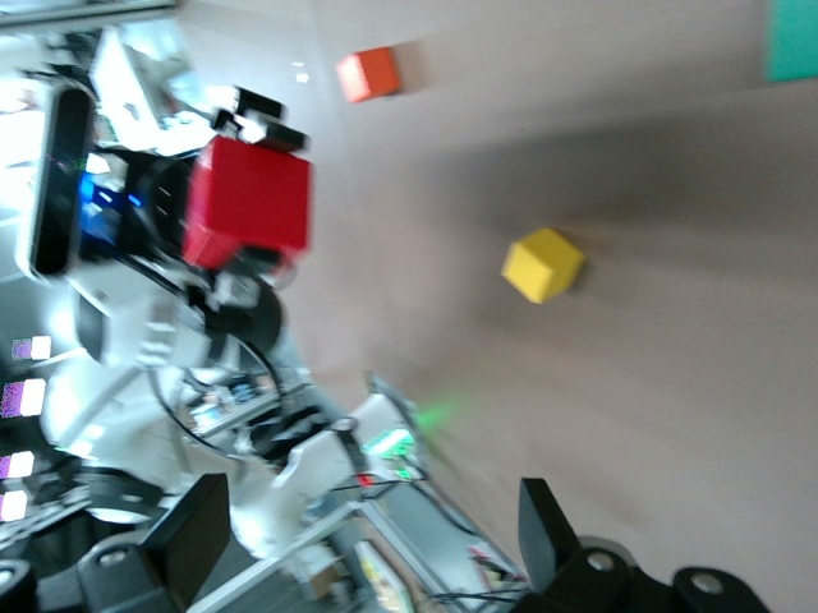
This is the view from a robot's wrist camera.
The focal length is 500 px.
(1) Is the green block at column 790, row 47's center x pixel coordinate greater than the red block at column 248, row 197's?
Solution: Yes
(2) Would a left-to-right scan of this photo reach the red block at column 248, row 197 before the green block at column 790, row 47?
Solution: Yes
